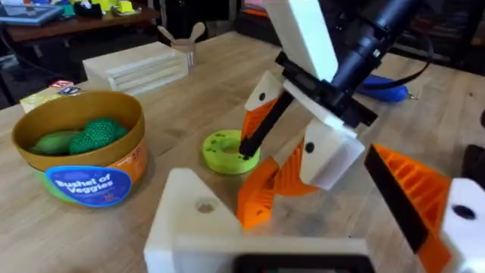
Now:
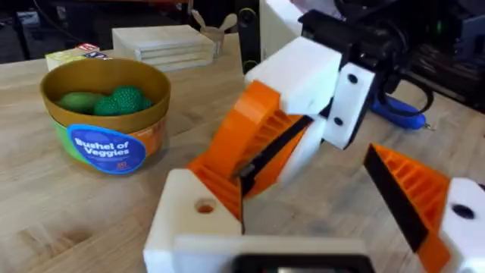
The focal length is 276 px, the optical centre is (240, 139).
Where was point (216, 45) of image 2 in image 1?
[189, 56]
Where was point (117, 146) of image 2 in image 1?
[99, 180]
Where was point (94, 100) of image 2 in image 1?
[69, 139]
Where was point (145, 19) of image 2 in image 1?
[122, 40]
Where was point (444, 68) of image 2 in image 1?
[423, 32]
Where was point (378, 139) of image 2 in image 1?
hidden
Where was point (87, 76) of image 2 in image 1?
[60, 116]
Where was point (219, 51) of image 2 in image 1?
[193, 61]
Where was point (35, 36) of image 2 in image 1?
[18, 79]
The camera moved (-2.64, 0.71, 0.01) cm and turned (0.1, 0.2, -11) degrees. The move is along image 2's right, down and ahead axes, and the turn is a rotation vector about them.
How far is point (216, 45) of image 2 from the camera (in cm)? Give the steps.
In image 1: (189, 56)
Lens distortion: small
With the camera's turn undone = (189, 56) rotated by (-0.1, -0.2, 11) degrees = (205, 48)
Parallax in x = 205 − 216 = -11 px
Pixels from centre = 205 − 240 = -35 px
Depth = (focal length × move right − pixels from centre × move ahead) / parallax = (276 × (-2.64) − (-35) × 0.01) / (-11) = (-728.64 − (-0.35)) / (-11) = -728.29 / (-11) = 66.2 cm
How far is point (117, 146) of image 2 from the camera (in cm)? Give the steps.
In image 1: (99, 180)
Lens distortion: small
With the camera's turn undone = (99, 180) rotated by (-0.1, -0.2, 11) degrees = (92, 153)
Parallax in x = 92 − 117 = -25 px
Pixels from centre = 92 − 240 = -148 px
Depth = (focal length × move right − pixels from centre × move ahead) / parallax = (276 × (-2.64) − (-148) × 0.01) / (-25) = (-728.64 − (-1.48)) / (-25) = -727.16 / (-25) = 29.1 cm
